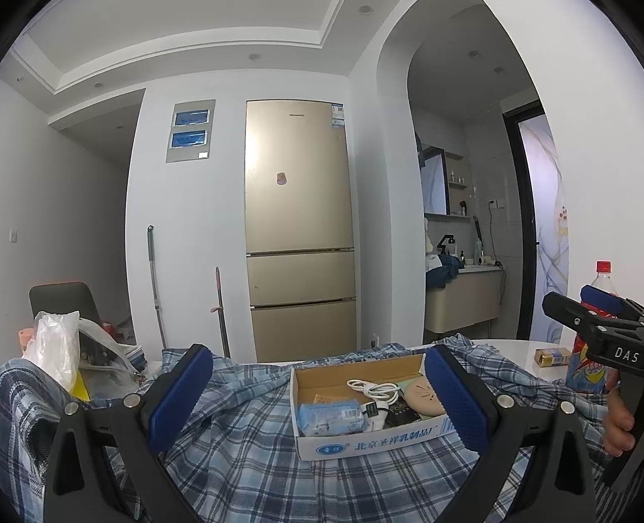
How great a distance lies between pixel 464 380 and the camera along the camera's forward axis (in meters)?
0.08

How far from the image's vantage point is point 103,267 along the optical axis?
2.37 m

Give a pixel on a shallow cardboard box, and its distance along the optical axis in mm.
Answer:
[361, 442], 221 mm

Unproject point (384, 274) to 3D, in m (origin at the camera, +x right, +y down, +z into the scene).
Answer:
(0.372, 0.077, 1.501)

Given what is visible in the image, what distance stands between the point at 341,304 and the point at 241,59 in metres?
1.91

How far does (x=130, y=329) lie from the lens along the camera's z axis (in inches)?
104.67

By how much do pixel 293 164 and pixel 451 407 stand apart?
1.23 metres

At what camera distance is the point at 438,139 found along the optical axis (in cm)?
196.2

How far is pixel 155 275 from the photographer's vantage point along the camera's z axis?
1462 millimetres

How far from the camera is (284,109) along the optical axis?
3.768 feet

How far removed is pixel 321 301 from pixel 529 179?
187.2 cm

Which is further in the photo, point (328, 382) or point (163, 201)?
point (163, 201)

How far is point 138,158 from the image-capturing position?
139.2cm

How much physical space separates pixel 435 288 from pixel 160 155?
2074 millimetres

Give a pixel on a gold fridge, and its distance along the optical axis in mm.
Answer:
(299, 228), 1192 mm

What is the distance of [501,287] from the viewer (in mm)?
1612

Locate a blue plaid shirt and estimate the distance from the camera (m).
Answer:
(253,461), 0.213 m

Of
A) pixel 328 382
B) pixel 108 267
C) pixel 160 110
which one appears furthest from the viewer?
pixel 108 267

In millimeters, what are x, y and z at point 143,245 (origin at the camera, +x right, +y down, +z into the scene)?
(-1212, -122, 1435)

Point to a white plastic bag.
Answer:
(58, 349)

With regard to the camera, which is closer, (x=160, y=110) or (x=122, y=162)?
(x=160, y=110)
